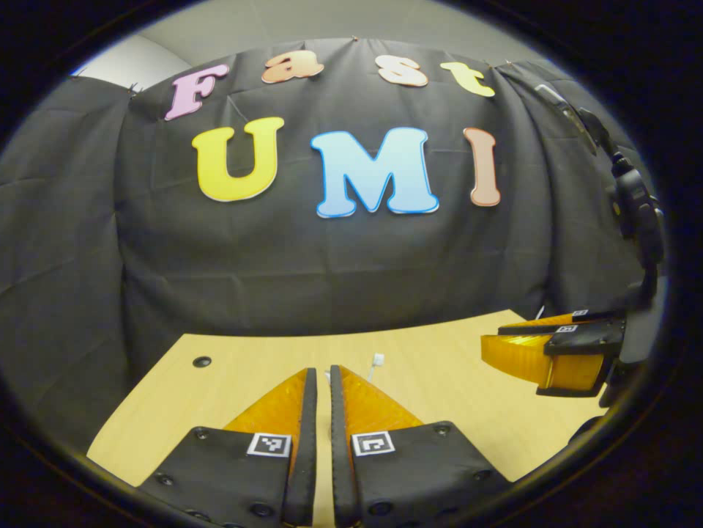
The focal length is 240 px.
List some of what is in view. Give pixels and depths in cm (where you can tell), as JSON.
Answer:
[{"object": "white toothbrush", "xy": [376, 361]}, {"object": "wooden desk", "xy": [436, 389], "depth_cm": 44.4}]

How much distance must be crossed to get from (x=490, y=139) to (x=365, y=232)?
637mm

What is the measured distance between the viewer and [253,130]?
2.002 feet

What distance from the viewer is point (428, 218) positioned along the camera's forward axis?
749 millimetres

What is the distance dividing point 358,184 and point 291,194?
8.46 inches

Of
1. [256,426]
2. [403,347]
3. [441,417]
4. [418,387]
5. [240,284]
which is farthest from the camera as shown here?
[240,284]

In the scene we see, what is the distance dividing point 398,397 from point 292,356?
0.31m

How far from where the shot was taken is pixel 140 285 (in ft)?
2.21

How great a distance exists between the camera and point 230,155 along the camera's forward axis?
631mm

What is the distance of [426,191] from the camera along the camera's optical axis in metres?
0.72

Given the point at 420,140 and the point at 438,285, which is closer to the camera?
the point at 420,140

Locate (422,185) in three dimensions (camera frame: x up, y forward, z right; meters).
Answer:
(0.294, 0.716, 0.243)

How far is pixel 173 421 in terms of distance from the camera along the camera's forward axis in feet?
0.91

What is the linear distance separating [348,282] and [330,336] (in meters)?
0.21

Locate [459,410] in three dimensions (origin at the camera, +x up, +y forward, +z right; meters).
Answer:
(-0.341, 0.365, 0.244)

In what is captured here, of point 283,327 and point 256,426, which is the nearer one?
point 256,426

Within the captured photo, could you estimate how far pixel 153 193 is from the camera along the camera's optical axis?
0.61m

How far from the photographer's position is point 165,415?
0.924ft
